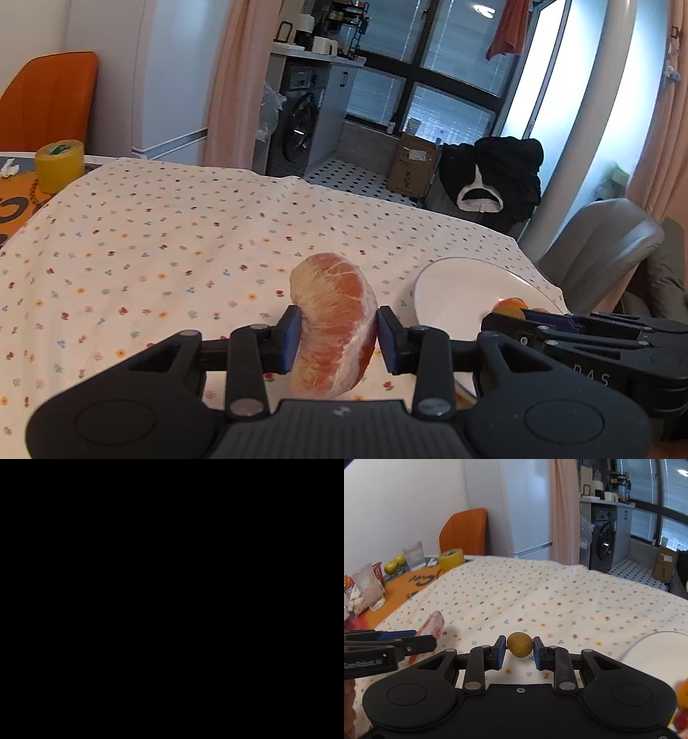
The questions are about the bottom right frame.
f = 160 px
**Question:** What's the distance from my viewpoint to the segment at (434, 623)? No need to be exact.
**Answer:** 17cm

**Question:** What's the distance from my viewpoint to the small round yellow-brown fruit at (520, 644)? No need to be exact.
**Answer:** 13cm

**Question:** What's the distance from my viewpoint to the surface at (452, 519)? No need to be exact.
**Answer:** 107cm

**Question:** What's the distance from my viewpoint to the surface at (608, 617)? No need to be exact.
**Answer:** 23cm

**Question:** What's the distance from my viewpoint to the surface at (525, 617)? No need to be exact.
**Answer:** 25cm

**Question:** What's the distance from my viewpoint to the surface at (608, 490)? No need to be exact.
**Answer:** 177cm

